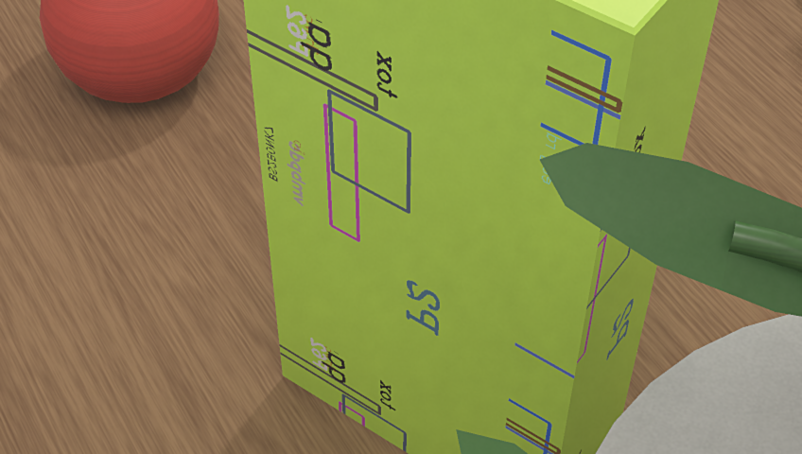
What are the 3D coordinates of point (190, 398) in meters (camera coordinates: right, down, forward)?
(-0.061, 0.050, 0.397)

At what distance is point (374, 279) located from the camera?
13.21 inches

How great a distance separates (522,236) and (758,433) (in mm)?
66

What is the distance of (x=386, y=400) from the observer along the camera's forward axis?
0.372 m

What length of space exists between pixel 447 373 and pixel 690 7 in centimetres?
12.6

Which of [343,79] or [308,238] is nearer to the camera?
[343,79]

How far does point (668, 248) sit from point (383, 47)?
12.0 centimetres

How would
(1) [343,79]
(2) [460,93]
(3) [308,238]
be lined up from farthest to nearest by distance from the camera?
1. (3) [308,238]
2. (1) [343,79]
3. (2) [460,93]

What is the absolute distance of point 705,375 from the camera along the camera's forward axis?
257mm

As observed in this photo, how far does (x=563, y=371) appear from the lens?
31.1cm

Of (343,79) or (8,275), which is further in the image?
(8,275)

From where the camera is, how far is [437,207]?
0.985 ft

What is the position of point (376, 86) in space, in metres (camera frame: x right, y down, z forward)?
(-0.005, -0.029, 0.286)

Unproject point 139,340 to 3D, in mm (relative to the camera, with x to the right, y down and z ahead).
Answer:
(-78, 34, 411)

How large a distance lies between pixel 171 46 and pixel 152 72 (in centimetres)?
1.1

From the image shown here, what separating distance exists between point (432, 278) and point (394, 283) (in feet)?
0.048

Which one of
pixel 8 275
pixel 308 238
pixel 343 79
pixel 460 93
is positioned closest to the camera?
pixel 460 93

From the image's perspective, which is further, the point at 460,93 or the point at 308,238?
the point at 308,238

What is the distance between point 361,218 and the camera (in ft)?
1.055

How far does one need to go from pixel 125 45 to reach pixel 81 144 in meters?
0.044

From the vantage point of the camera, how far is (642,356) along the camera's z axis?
1.339 ft

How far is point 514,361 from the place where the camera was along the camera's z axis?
1.054 feet

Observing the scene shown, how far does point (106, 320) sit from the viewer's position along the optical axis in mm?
416
